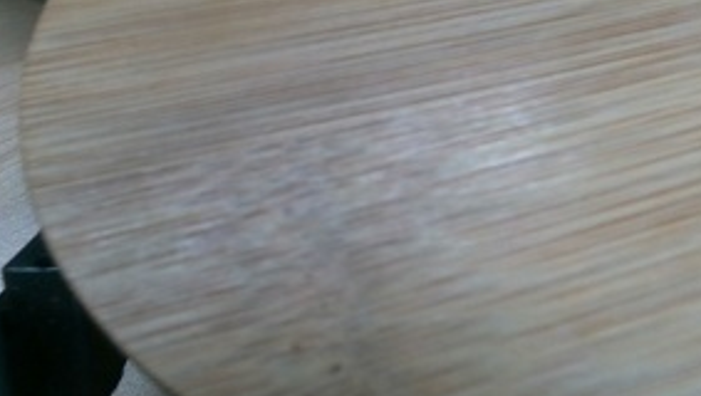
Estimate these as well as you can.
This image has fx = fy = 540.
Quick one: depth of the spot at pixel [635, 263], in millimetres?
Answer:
roughly 57 millimetres
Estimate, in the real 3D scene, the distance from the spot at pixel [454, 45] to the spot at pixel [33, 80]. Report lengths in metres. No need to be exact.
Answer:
roughly 0.05 metres
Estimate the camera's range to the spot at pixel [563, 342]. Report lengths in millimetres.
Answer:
roughly 53 millimetres
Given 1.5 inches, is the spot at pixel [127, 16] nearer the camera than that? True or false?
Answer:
false
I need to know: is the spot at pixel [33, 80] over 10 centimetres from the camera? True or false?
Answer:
false
